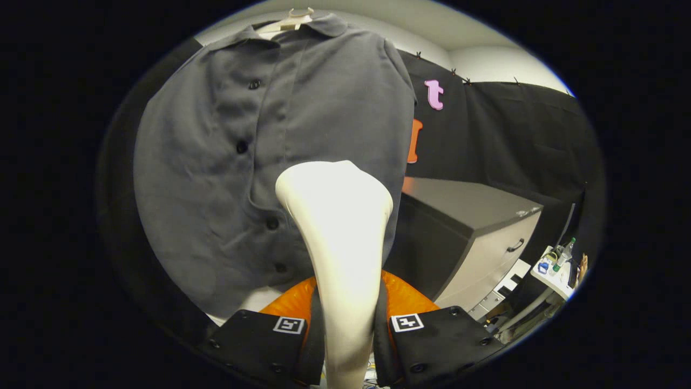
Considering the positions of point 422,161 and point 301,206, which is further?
point 422,161

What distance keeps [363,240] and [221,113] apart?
235 mm

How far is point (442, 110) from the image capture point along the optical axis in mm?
972

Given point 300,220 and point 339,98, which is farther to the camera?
point 339,98

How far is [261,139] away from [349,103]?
125 mm

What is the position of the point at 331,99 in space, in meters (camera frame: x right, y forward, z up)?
(-0.025, 0.194, 0.154)

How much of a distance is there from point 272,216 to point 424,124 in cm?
113.4

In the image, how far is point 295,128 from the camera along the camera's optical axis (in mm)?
188

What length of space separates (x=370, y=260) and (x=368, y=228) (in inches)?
0.99

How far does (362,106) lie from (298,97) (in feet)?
0.283

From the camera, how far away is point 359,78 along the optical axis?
0.197 meters

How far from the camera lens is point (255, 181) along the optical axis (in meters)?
0.182

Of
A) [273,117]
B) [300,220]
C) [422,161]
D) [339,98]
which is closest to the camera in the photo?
[300,220]

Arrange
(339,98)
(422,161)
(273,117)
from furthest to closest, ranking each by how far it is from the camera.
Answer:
(422,161) > (339,98) > (273,117)

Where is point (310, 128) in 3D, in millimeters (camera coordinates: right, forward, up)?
(-48, 194, 101)

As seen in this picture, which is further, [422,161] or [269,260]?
[422,161]

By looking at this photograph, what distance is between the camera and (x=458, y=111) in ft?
3.319

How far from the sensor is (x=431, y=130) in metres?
1.000

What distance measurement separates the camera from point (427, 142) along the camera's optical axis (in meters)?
1.022

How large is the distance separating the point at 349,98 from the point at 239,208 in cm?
21.3

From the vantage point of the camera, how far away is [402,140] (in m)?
0.220

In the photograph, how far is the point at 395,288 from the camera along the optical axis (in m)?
0.106

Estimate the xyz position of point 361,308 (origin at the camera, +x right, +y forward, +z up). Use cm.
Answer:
(0.7, 8.8, -7.3)
